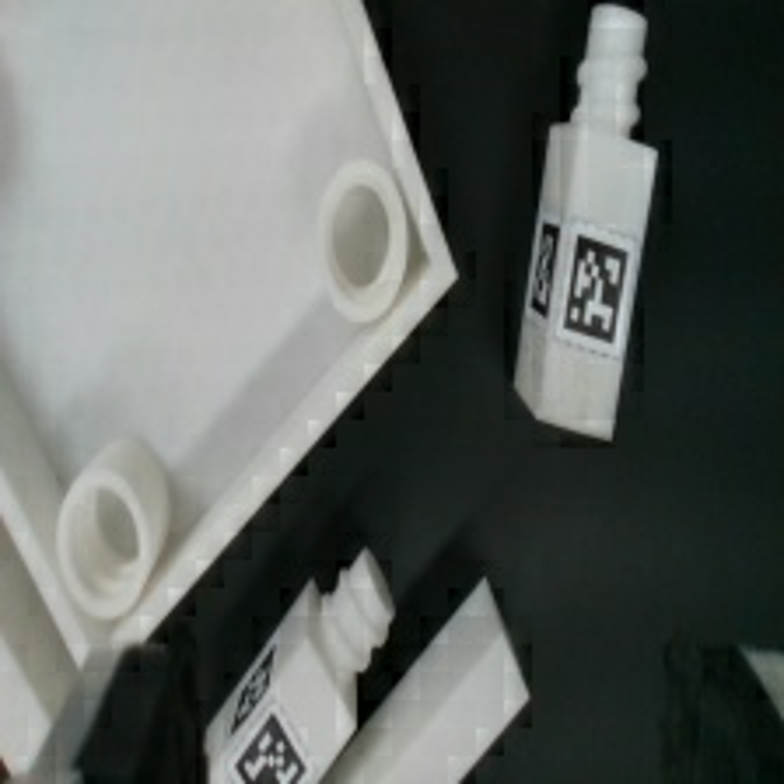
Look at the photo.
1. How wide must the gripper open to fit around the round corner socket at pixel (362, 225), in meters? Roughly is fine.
About 0.03 m
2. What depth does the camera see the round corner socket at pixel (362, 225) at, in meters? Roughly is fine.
About 0.22 m
